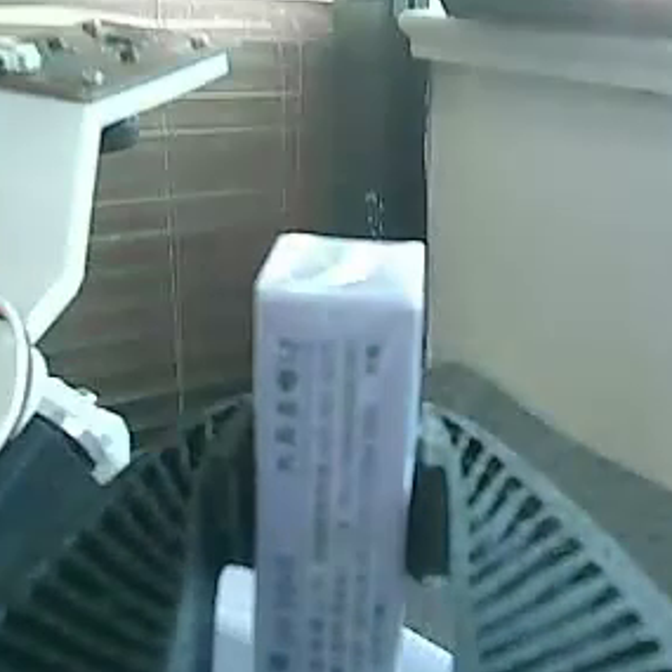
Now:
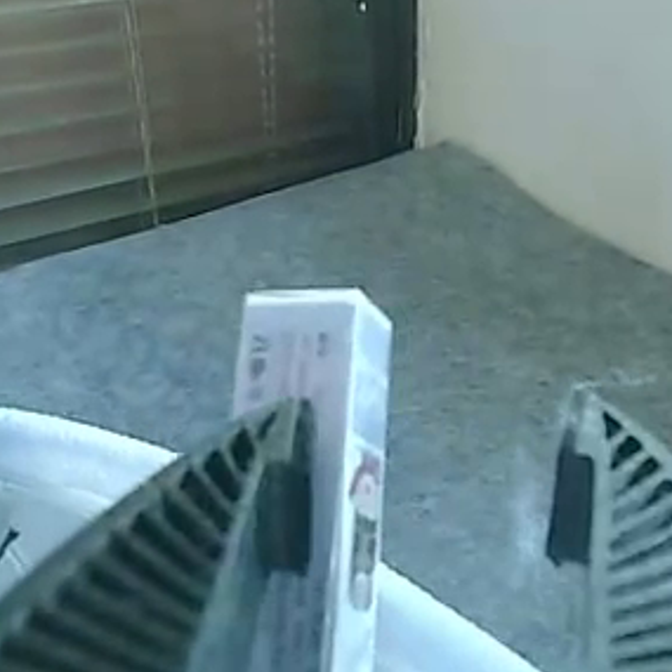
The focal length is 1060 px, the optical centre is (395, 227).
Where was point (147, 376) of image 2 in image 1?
hidden
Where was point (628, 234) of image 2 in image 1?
[620, 451]
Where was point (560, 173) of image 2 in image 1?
[556, 394]
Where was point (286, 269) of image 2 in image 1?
hidden
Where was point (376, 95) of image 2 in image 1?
hidden
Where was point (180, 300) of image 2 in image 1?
hidden
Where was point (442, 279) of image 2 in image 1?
hidden
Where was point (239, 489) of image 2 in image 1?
on the gripper
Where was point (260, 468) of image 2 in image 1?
on the gripper
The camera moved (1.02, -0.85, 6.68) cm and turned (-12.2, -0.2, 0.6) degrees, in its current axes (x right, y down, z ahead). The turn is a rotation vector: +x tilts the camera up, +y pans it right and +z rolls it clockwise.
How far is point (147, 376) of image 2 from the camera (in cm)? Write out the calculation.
Same point in image 1: hidden, so can't triangulate
Estimated depth ≈ 45.9 cm
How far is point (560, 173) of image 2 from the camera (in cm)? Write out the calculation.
Same point in image 1: (556, 394)
Lens distortion: small
With the camera's turn undone = (556, 394) rotated by (12.2, 0.2, -0.6) degrees = (559, 165)
Disparity in y = 165 - 173 = -8 px, too small to triangulate
Estimated depth ≈ 62.0 cm
